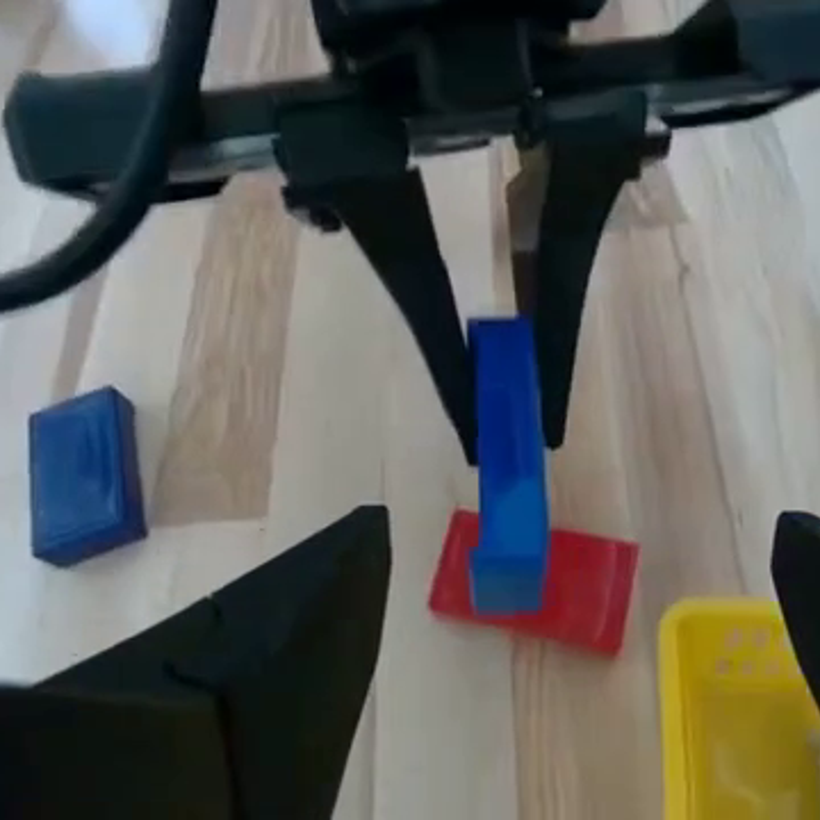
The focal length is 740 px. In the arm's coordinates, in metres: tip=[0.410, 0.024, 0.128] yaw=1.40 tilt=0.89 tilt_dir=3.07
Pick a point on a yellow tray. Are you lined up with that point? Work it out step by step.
Yellow tray: at (739, 714)
Spot straight below the gripper: (603, 700)
Gap right in the picture ≈ 0.040 m
Gap up in the picture ≈ -0.004 m
Picture right, in the arm's axes = (cos(yaw), sin(yaw)) = (cos(1.40), sin(1.40)) = (0.170, 0.985)
Picture up, in the arm's axes = (-sin(yaw), cos(yaw)) = (-0.985, 0.170)
Move = gap right × picture right + gap up × picture up = 0.040 × (0.170, 0.985) + (-0.004) × (-0.985, 0.170) = (0.011, 0.039) m
Goal = tip + move = (0.410, 0.024) + (0.011, 0.039) = (0.421, 0.063) m
Length of the move = √(0.011² + 0.039²) = 0.041 m
Lined up (within 0.02 m)? 0.041 ≥ 0.02, so no
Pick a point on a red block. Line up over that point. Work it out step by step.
Red block: at (577, 618)
Spot straight below the gripper: (603, 700)
Gap right in the picture ≈ -0.007 m
Gap up in the picture ≈ 0.021 m
Picture right, in the arm's axes = (cos(yaw), sin(yaw)) = (cos(1.40), sin(1.40)) = (0.170, 0.985)
Picture up, in the arm's axes = (-sin(yaw), cos(yaw)) = (-0.985, 0.170)
Move = gap right × picture right + gap up × picture up = -0.007 × (0.170, 0.985) + 0.021 × (-0.985, 0.170) = (-0.022, -0.003) m
Goal = tip + move = (0.410, 0.024) + (-0.022, -0.003) = (0.388, 0.021) m
Length of the move = √((-0.022)² + (-0.003)²) = 0.022 m
Lined up to begin with (within 0.02 m)? 0.022 ≥ 0.02, so no
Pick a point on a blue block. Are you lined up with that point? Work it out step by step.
Blue block: at (87, 502)
Spot straight below the gripper: (603, 700)
Gap right in the picture ≈ -0.180 m
Gap up in the picture ≈ 0.065 m
Picture right, in the arm's axes = (cos(yaw), sin(yaw)) = (cos(1.40), sin(1.40)) = (0.170, 0.985)
Picture up, in the arm's axes = (-sin(yaw), cos(yaw)) = (-0.985, 0.170)
Move = gap right × picture right + gap up × picture up = -0.180 × (0.170, 0.985) + 0.065 × (-0.985, 0.170) = (-0.095, -0.166) m
Goal = tip + move = (0.410, 0.024) + (-0.095, -0.166) = (0.315, -0.142) m
Length of the move = √((-0.095)² + (-0.166)²) = 0.191 m
Lined up (within 0.02 m)? 0.191 ≥ 0.02, so no
